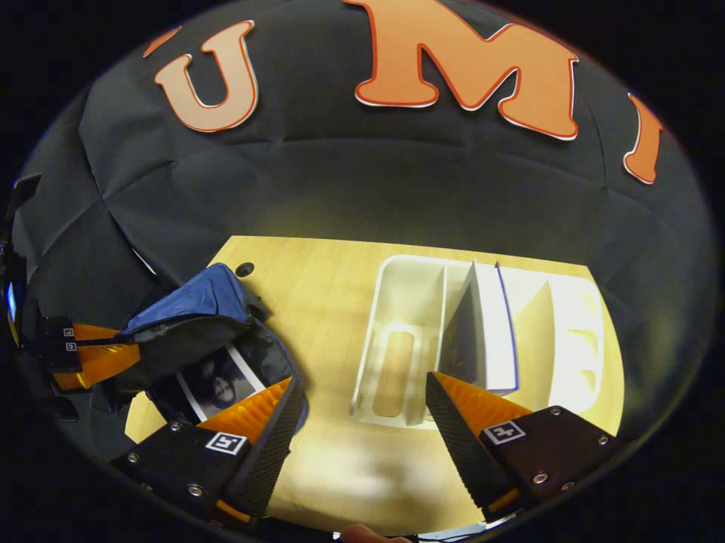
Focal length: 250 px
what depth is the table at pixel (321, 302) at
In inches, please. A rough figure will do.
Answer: About 20 inches.
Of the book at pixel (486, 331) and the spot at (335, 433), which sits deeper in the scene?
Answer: The spot at (335, 433).
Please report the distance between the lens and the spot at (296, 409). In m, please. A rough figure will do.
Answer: About 0.12 meters.
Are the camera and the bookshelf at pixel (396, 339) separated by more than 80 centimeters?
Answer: No.
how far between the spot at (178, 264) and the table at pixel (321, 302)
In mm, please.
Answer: About 536 millimeters.
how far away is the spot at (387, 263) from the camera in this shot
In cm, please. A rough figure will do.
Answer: About 33 centimeters.
